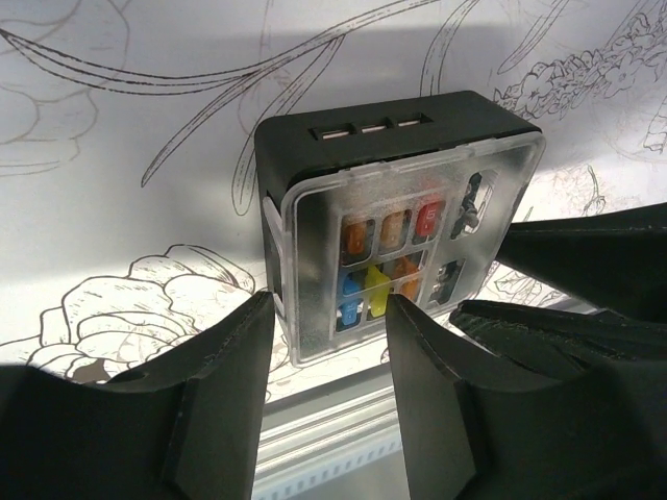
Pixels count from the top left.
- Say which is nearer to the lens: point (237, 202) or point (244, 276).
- Point (237, 202), I think.
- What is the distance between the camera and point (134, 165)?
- It's 11.7 centimetres away.
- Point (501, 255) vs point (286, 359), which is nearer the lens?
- Point (501, 255), by the look of it.
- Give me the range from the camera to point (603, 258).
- Roughly 14.9 centimetres from the viewpoint.
